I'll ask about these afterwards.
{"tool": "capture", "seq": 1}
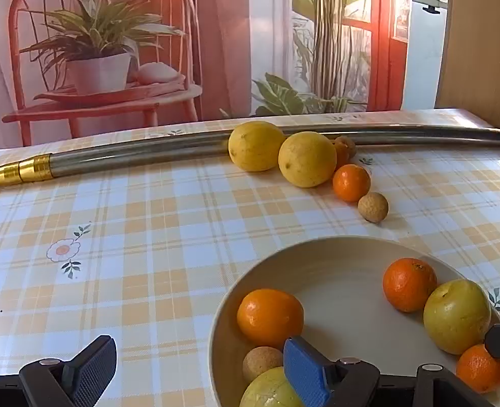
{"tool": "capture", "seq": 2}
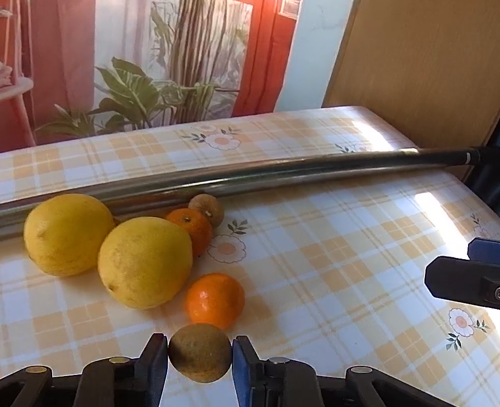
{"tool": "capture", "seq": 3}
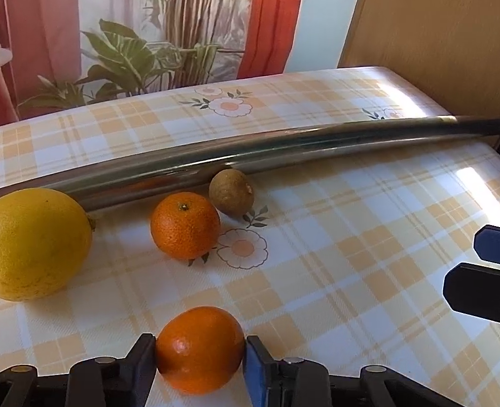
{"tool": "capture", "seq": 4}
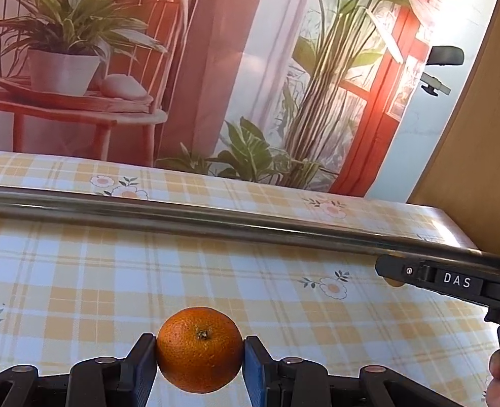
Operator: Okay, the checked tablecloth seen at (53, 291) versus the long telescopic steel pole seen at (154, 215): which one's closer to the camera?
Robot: the checked tablecloth
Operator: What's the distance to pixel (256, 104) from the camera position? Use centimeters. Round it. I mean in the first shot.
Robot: 87 centimetres
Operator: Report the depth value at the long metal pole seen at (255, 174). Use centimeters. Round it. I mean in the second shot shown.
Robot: 34 centimetres
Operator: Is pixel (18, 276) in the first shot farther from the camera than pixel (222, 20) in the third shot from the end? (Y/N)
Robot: N
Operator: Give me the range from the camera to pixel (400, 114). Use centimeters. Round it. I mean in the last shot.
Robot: 80 centimetres
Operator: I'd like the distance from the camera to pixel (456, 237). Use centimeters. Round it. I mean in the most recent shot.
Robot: 59 centimetres
